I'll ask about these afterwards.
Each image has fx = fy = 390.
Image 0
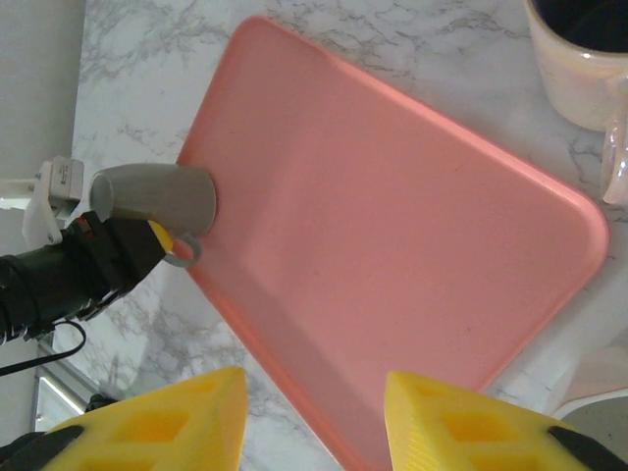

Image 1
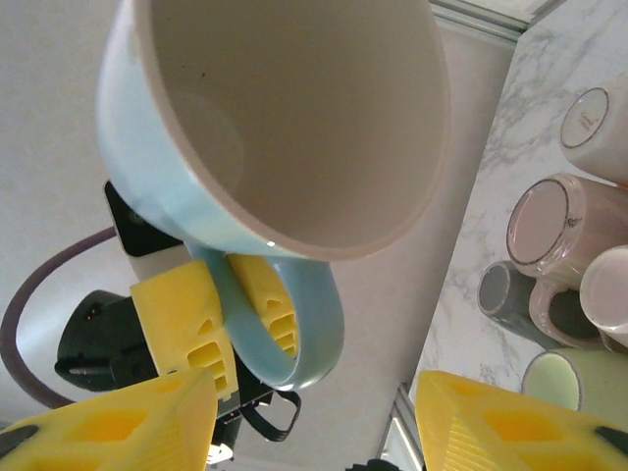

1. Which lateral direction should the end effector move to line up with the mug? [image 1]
right
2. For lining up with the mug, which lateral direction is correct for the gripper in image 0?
left
